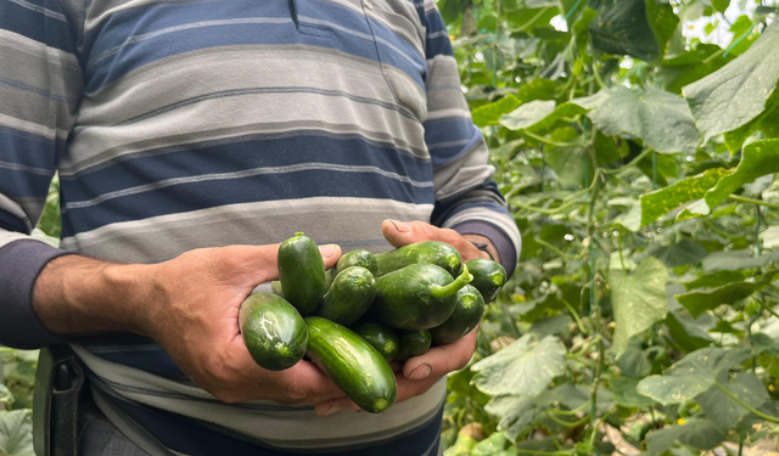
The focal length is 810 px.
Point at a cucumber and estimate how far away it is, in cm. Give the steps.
Pixel: (416, 297)
Endpoints: (370, 310), (470, 280)
Size in pixels = √((470 - 370)² + (310 - 280)²) = 104 px
Physical size ≈ 8.3 cm
Distance from the camera = focal length × physical size / size in pixels = 810 × 8.3 / 104 = 64.6 cm
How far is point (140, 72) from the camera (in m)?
0.777
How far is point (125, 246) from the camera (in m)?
0.775
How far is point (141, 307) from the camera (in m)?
0.670
